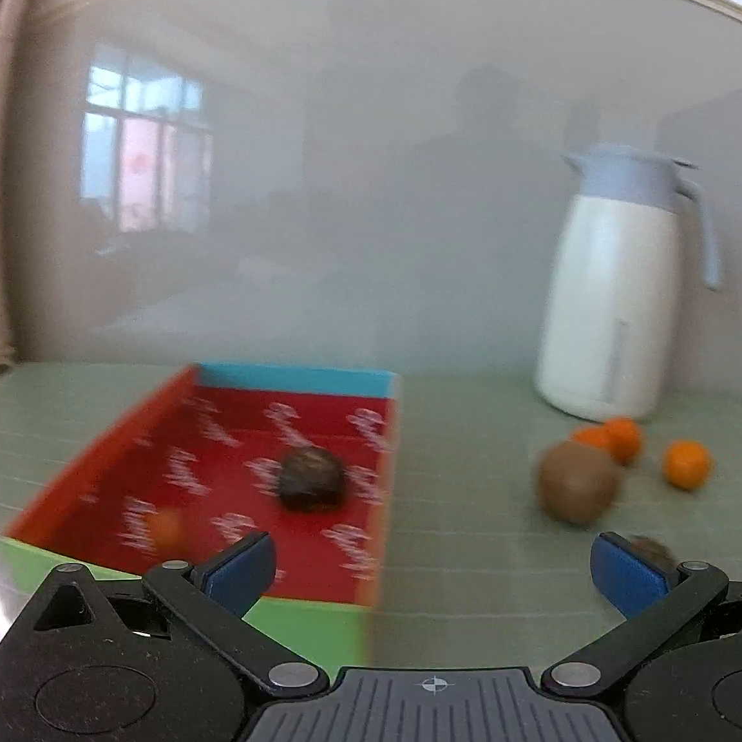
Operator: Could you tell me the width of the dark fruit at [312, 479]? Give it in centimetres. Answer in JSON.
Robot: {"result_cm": 4.2}
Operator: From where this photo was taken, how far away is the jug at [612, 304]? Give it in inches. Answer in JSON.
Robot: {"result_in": 16.0}
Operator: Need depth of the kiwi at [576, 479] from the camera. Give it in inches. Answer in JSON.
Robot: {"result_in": 11.2}
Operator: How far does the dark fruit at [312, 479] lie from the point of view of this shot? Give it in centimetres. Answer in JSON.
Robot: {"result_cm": 28.5}
